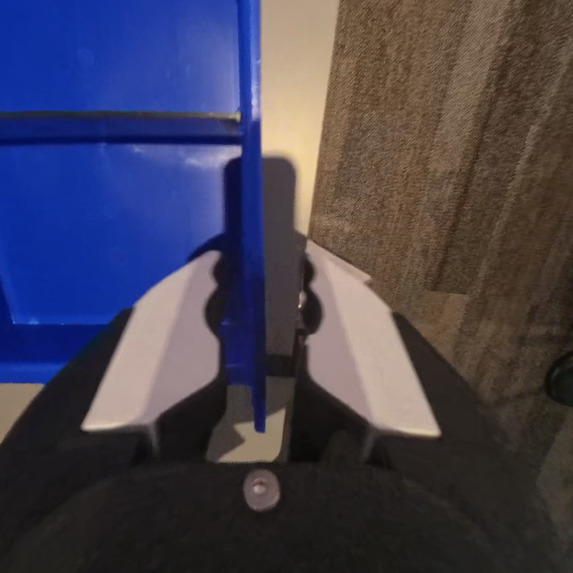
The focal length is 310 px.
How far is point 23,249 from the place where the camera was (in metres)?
0.205

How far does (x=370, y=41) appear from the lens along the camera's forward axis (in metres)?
0.784

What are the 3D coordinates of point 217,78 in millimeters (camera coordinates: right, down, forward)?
(-42, -125, 177)

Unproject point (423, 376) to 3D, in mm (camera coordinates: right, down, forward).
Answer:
(32, 21, 77)

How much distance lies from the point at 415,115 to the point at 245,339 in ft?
2.991

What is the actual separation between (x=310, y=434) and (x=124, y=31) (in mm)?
227

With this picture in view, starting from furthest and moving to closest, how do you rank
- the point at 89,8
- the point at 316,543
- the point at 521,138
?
1. the point at 521,138
2. the point at 89,8
3. the point at 316,543

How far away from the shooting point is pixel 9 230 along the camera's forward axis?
199 millimetres

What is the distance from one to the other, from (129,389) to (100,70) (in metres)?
0.201

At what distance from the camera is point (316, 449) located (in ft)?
0.993

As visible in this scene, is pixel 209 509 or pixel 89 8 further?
pixel 89 8

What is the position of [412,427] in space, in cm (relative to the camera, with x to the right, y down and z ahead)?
(2.5, 2.9, 6.5)

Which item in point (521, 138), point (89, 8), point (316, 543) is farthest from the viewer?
point (521, 138)

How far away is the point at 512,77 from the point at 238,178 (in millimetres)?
1011

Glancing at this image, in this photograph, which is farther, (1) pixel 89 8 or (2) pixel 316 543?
(1) pixel 89 8

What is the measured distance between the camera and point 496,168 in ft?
3.015

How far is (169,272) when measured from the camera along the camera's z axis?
21.7cm

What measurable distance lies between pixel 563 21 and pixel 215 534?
48.84 inches

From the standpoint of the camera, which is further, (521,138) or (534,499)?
(521,138)

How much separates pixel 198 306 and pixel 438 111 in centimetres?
100.3

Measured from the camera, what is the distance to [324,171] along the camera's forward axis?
0.894 meters

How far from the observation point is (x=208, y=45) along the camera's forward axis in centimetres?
17.1

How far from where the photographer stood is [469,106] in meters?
0.855
